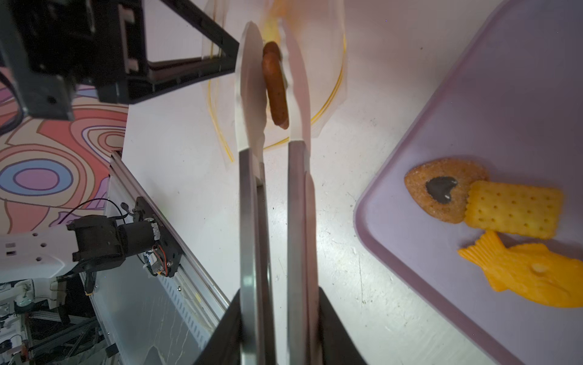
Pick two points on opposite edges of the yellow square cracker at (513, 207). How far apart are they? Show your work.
Physical size ≈ 3.4 cm
Opposite edges: (510, 233), (517, 184)
Apparent size = √((517 - 510)² + (233 - 184)²) = 49 px
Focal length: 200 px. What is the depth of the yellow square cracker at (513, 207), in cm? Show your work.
Depth = focal length × physical size / apparent size = 200 × 3.4 / 49 = 13.9 cm
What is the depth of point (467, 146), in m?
0.171
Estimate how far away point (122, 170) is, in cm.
56.2
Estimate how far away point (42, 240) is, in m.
0.301
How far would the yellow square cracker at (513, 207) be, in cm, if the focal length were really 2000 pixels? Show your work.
Depth = focal length × physical size / apparent size = 2000 × 3.4 / 49 = 138.8 cm
